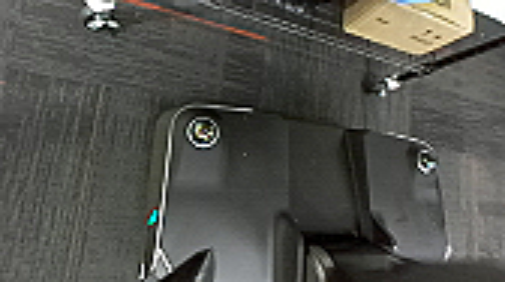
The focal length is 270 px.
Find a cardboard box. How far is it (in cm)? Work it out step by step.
Pixel: (413, 28)
Endpoints: (344, 27), (473, 27)
Size in pixels = 473 - 344 = 129 px
Real size ≈ 29.5 cm
Depth = focal length × real size / size in pixels = 270 × 29.5 / 129 = 61.7 cm
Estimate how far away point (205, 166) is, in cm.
46.1
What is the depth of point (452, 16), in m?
0.618
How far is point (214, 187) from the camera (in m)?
0.458
